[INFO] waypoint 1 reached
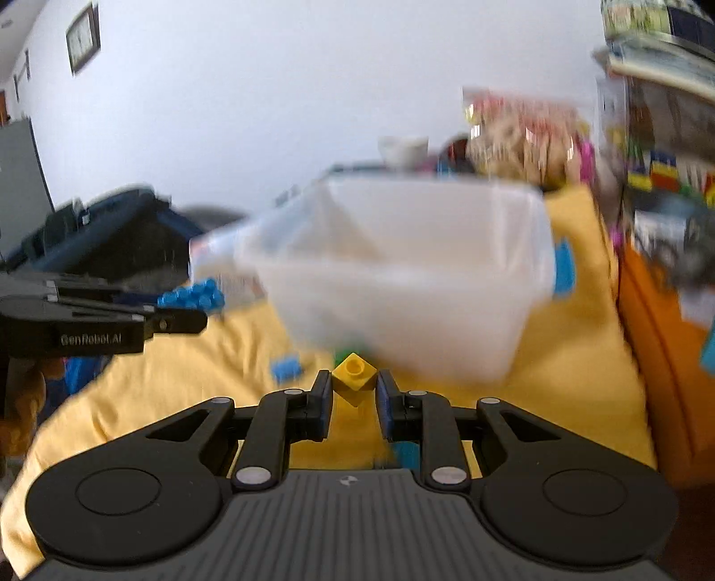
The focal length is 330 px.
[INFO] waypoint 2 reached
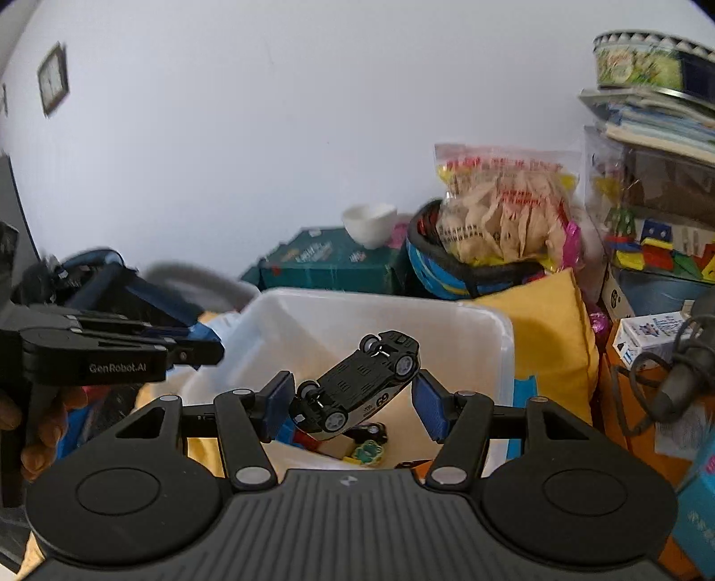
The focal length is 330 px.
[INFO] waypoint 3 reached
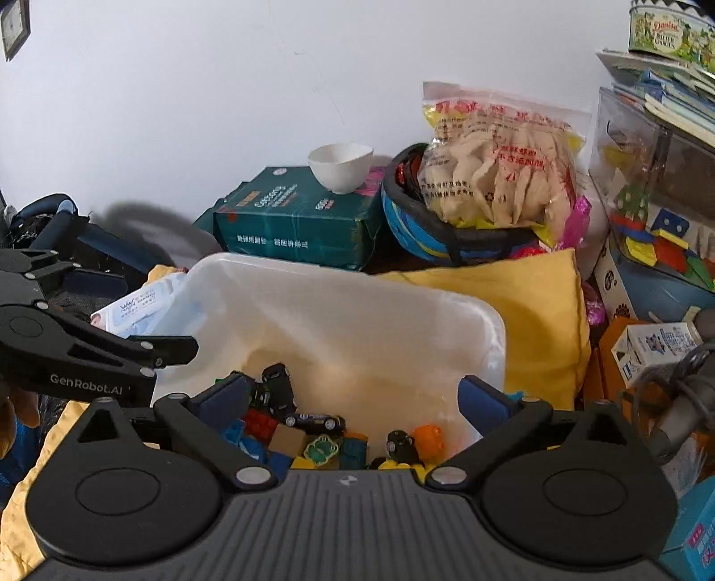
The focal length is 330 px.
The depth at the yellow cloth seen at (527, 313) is 29.7 cm.
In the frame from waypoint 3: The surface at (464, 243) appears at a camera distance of 37.8 cm.
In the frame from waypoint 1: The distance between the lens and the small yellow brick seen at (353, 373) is 13.1 cm.
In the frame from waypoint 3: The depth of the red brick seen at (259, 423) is 28.9 cm.
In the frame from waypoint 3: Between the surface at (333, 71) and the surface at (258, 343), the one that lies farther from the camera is the surface at (333, 71).
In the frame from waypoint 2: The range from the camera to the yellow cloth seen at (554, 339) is 32.9 cm.
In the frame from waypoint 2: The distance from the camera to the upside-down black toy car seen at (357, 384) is 12.6 cm.
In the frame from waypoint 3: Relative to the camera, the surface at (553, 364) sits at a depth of 28.8 cm.
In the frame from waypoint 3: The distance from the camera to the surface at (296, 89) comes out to 44.8 cm.
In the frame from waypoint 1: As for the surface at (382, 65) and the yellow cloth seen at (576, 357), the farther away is the surface at (382, 65).
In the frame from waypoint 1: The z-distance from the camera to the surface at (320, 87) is 58.7 cm.
